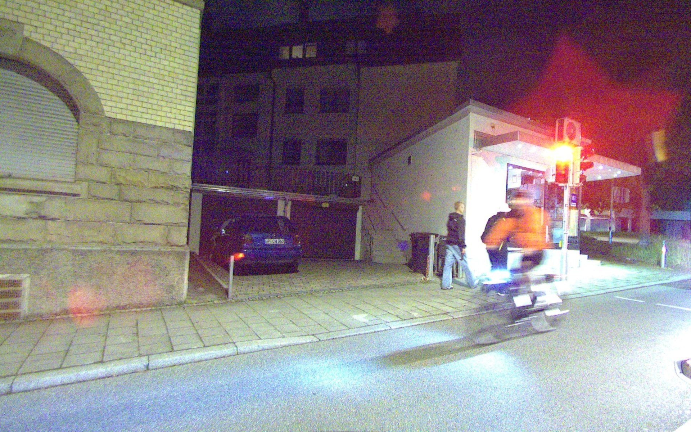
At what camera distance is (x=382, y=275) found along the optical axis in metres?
8.53

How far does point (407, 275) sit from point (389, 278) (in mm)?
704

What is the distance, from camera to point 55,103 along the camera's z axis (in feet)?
16.3

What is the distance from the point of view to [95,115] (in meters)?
5.00

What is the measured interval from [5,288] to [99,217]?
131 centimetres

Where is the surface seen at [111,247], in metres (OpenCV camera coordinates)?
(-3.36, 0.40, 5.04)

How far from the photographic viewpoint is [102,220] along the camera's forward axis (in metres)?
5.09

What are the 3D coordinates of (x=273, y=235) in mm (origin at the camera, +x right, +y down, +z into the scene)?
(-1727, 386, 8191)

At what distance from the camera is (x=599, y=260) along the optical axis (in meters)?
12.9

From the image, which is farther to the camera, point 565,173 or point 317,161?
point 317,161

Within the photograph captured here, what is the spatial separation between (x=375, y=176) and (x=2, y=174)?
12.8 metres

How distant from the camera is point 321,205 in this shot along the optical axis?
1326 cm

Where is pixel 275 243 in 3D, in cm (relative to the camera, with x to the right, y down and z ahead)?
(-168, 56, 816)

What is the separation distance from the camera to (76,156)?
16.2 ft

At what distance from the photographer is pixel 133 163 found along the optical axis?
5.25m

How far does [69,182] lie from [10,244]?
39.0 inches

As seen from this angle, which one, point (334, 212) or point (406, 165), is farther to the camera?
point (334, 212)

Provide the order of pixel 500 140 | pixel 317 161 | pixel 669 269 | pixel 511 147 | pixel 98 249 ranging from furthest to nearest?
1. pixel 317 161
2. pixel 669 269
3. pixel 511 147
4. pixel 500 140
5. pixel 98 249

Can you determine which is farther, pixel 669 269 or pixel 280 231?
pixel 669 269

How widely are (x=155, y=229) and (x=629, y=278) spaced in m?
11.1

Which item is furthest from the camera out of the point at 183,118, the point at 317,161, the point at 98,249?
the point at 317,161

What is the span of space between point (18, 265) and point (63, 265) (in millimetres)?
454

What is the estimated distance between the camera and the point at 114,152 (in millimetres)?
5148
